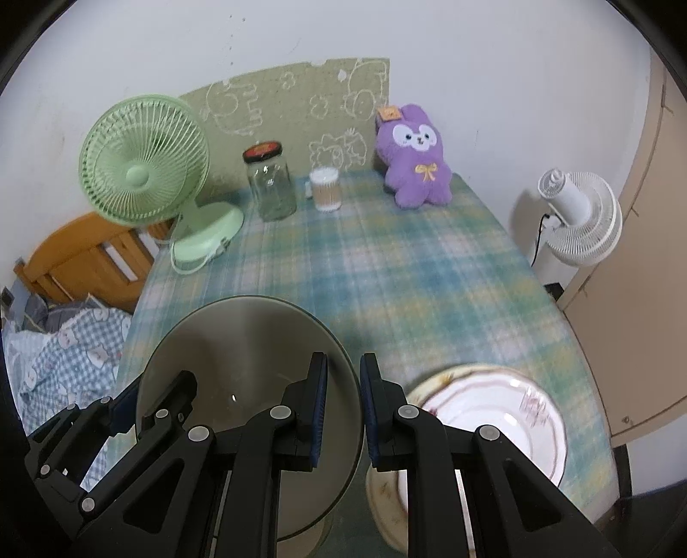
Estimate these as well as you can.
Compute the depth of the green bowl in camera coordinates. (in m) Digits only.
not in this picture

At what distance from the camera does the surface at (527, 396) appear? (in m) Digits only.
0.203

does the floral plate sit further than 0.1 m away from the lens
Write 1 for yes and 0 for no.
1

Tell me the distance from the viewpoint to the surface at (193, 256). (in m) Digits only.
0.442

